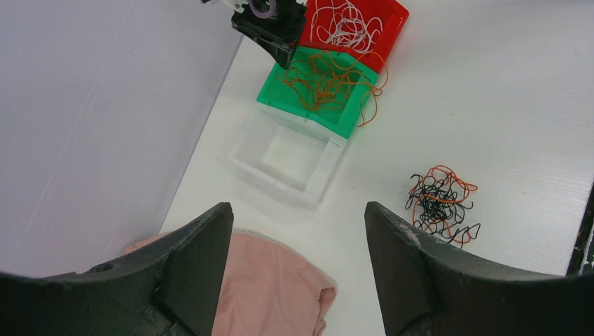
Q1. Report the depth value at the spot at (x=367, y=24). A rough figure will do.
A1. Close to 21 in.

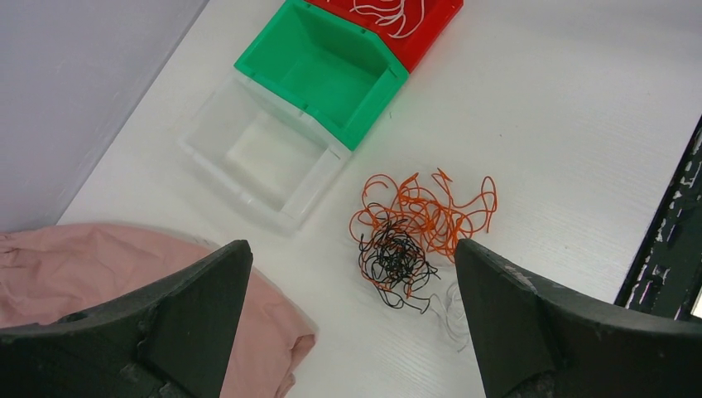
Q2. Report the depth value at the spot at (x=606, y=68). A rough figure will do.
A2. Close to 16 in.

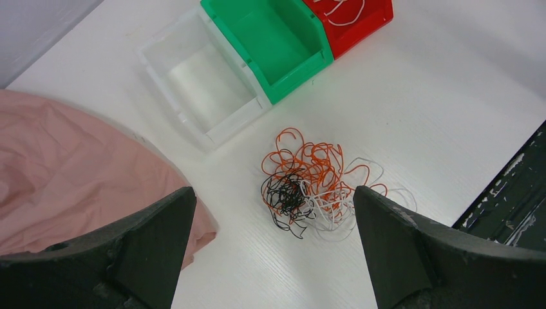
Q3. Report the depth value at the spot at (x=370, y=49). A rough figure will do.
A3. Close to 18 in.

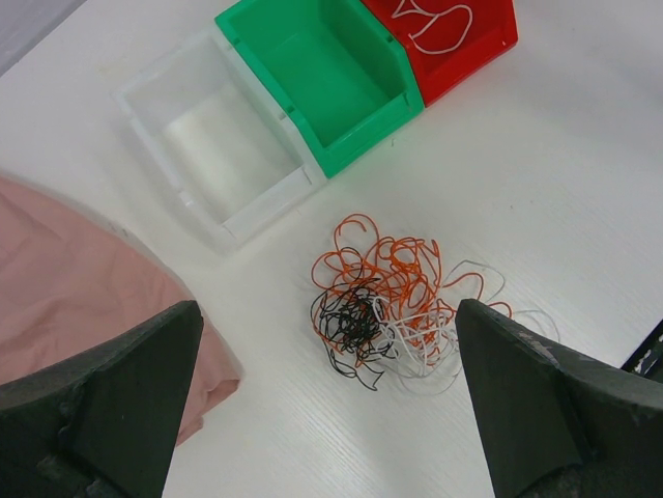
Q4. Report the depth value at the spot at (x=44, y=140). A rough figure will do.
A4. Close to 20 in.

